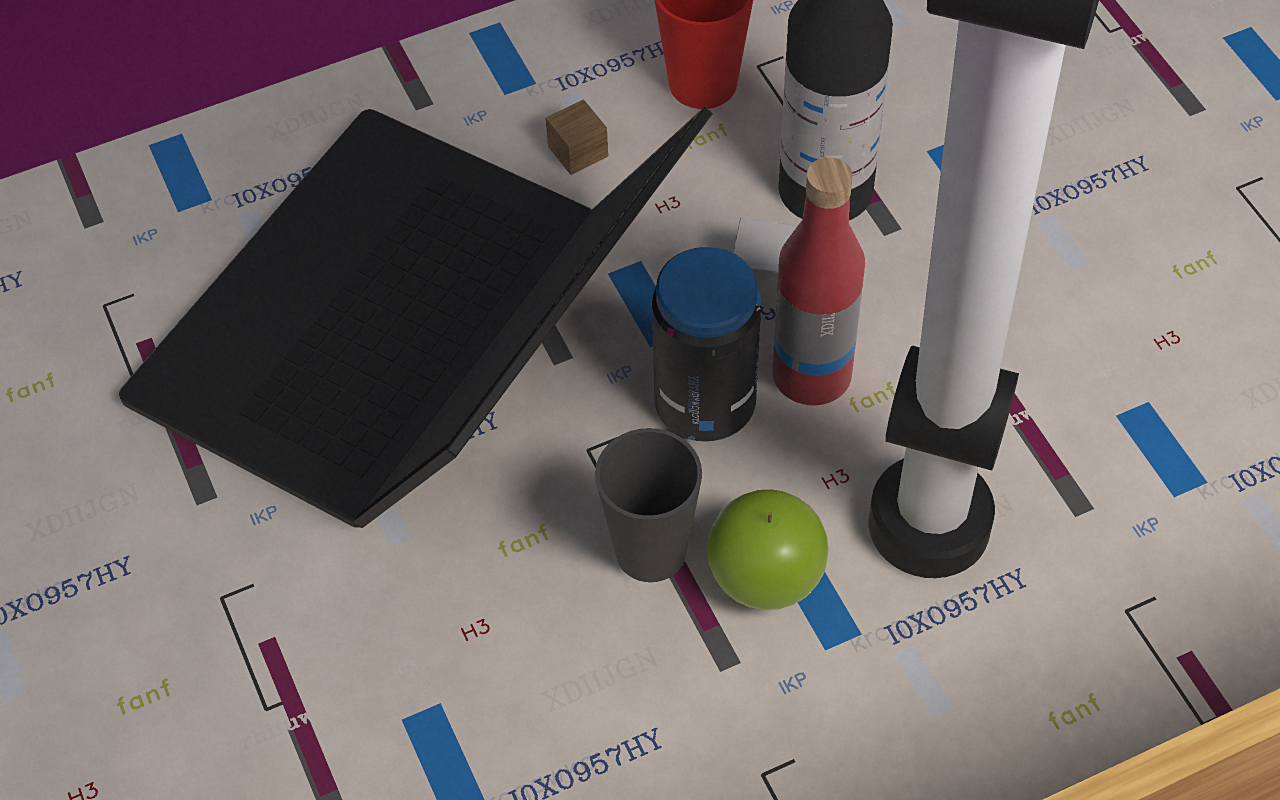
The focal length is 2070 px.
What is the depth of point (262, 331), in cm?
157.4
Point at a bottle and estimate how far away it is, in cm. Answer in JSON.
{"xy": [819, 292], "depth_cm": 142.6}
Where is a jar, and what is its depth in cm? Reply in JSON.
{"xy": [706, 343], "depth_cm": 141.8}
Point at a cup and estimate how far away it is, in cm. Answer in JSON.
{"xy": [648, 489], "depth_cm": 145.5}
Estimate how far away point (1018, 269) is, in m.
1.16
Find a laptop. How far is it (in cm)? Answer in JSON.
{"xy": [381, 314], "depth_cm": 158.0}
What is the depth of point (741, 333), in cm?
142.3
